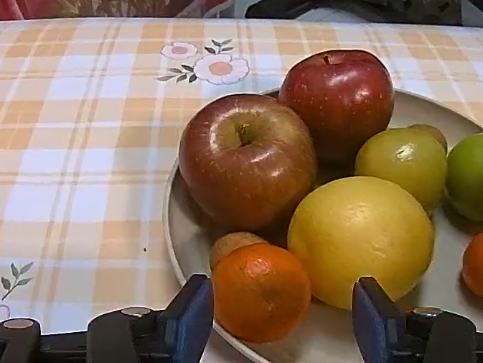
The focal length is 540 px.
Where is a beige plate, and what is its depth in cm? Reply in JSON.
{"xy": [320, 357], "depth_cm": 21.5}
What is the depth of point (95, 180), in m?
0.284
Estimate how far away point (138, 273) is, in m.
0.243
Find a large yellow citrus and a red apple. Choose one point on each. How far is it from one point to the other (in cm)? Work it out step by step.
Large yellow citrus: at (356, 227), depth: about 20.3 cm
Red apple: at (248, 165), depth: about 22.5 cm
Difference in the image plane: about 4.8 cm
Depth difference = 22.5 - 20.3 = 2.2 cm
Total distance = sqrt(difference in the image plane^2 + depth difference^2) = sqrt(4.8^2 + 2.2^2) = 5.3 cm
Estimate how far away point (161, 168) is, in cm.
29.5
